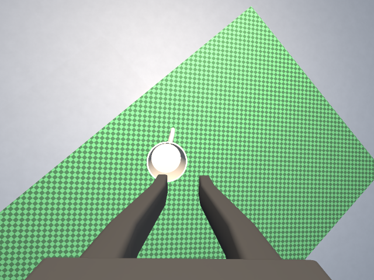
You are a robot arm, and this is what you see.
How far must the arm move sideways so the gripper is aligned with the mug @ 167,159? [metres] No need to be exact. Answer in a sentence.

Lining my fingers up with the mug @ 167,159 takes a sideways move of 0.05m left.

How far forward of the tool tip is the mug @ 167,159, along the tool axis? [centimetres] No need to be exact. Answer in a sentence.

Along where the gripper points, the separation between its tips and the mug @ 167,159 is 33cm.

